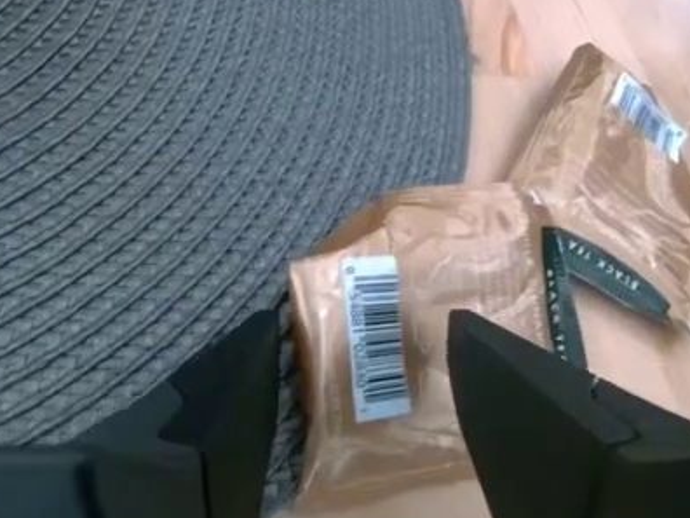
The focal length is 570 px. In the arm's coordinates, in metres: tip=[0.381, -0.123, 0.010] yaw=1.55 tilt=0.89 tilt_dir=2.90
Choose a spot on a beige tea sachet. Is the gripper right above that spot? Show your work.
Beige tea sachet: pixel (406, 332)
Where the gripper would land: (366, 338)
Gap right in the picture ≈ 0.009 m
Gap up in the picture ≈ 0.002 m
Picture right, in the arm's axes = (cos(yaw), sin(yaw)) = (cos(1.55), sin(1.55)) = (0.021, 1.000)
Picture up, in the arm's axes = (-sin(yaw), cos(yaw)) = (-1.000, 0.021)
Move = gap right · picture right + gap up · picture up = 0.009 · (0.021, 1.000) + 0.002 · (-1.000, 0.021) = (-0.002, 0.009) m
Goal = tip + move = (0.381, -0.123) + (-0.002, 0.009) = (0.379, -0.114) m
Length of the move = √((-0.002)² + 0.009²) = 0.009 m
Lined up (within 0.02 m)? 0.009 < 0.02, so yes
